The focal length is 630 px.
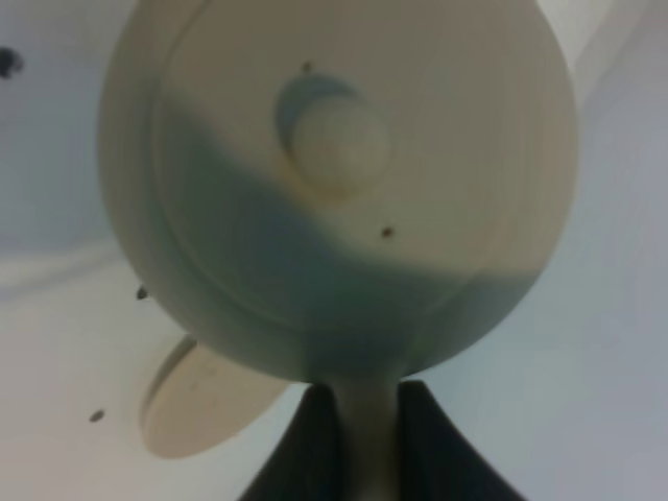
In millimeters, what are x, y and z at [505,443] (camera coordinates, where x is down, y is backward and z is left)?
(156, -522, -138)

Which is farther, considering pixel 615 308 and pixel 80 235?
pixel 615 308

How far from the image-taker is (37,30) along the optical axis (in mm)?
158

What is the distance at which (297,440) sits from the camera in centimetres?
9.4

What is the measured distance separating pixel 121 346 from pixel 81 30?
0.138 metres

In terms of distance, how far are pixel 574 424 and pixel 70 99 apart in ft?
1.464

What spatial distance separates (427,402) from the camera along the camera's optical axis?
0.346 feet

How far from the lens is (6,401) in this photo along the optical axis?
23.5 cm

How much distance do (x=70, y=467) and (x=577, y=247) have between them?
1.227ft

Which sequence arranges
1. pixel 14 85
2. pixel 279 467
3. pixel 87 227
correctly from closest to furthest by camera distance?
pixel 279 467, pixel 14 85, pixel 87 227

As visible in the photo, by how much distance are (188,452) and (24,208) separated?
0.662 ft

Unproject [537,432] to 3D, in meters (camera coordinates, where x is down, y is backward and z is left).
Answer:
(0.144, -0.510, -0.159)

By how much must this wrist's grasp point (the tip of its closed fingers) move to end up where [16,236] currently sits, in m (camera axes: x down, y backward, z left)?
(-0.034, -0.072, 0.098)

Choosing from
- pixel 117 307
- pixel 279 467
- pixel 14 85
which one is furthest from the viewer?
pixel 117 307

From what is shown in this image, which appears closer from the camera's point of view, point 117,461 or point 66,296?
point 66,296

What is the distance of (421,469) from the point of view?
0.287ft

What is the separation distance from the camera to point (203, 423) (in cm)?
33.7

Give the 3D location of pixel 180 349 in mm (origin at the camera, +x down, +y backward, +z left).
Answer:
(44, -290, 71)

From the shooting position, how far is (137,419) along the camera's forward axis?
0.308 metres

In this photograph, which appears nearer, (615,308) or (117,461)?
(117,461)

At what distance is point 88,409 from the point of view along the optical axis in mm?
274

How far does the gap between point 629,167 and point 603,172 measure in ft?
0.058

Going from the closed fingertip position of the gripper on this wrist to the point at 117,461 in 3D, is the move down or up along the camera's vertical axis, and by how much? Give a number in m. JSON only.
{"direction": "down", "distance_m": 0.075}

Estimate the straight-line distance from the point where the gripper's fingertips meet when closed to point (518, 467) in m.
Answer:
0.449

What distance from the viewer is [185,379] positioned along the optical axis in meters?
0.301

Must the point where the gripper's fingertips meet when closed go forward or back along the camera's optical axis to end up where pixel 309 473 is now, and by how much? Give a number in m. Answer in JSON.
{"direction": "back", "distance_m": 0.034}

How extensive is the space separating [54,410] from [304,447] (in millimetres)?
203
